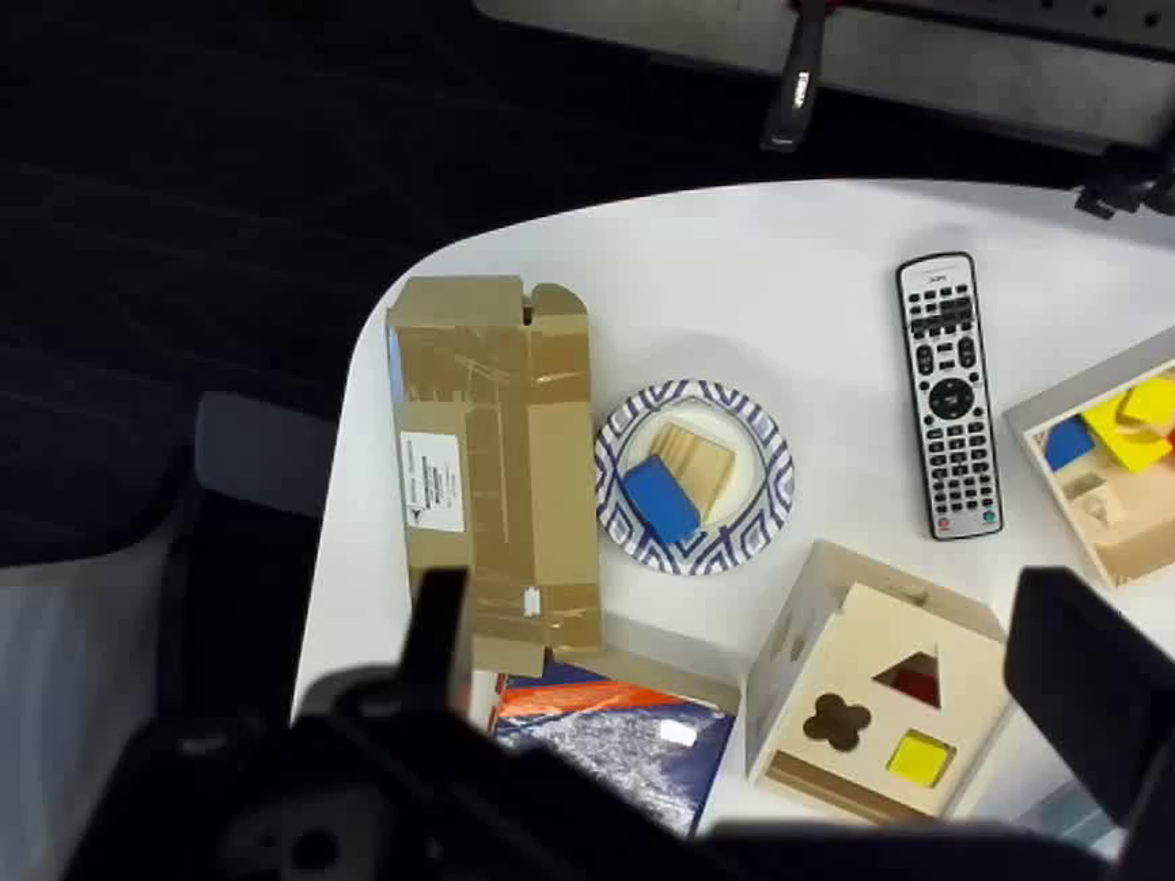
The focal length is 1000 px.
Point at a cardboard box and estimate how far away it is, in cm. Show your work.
Location: (501, 463)
Opposite edges: (485, 275), (504, 675)
Span in pixels = √((504 - 485)² + (675 - 275)²) = 400 px
Real span ≈ 30.0 cm
Distance = focal length × real span / span in pixels = 1000 × 30.0 / 400 = 75.0 cm
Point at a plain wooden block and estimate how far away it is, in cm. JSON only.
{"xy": [693, 466], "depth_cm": 75.4}
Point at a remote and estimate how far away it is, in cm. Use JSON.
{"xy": [951, 395], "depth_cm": 70.0}
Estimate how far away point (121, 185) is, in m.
1.65
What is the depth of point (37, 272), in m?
1.72
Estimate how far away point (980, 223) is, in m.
0.68
